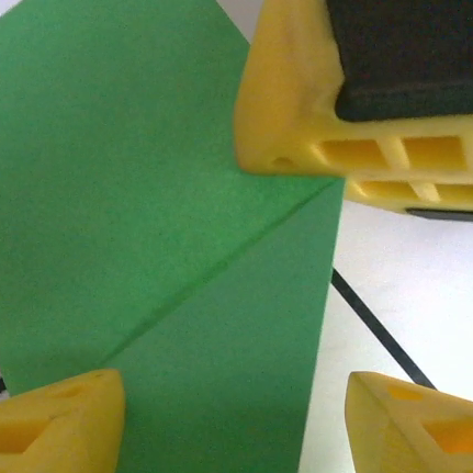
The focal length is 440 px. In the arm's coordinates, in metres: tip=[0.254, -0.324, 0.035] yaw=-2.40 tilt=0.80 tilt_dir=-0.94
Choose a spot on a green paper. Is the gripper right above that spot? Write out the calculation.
Green paper: at (115, 243)
Where the gripper would land: (221, 391)
Error right in the picture: about -0.030 m
Error up in the picture: about 0.038 m
Picture right, in the arm's axes = (cos(yaw), sin(yaw)) = (cos(-2.40), sin(-2.40)) = (-0.737, -0.675)
Picture up, in the arm's axes = (-sin(yaw), cos(yaw)) = (0.675, -0.737)
Move = error right * picture right + error up * picture up = -0.030 * (-0.737, -0.675) + 0.038 * (0.675, -0.737) = (0.048, -0.008) m
Goal = tip + move = (0.254, -0.324) + (0.048, -0.008) = (0.302, -0.332) m
Length of the move = sqrt(0.048^2 + (-0.008)^2) = 0.049 m
Lined up (within 0.02 m)? 0.049 >= 0.02, so no
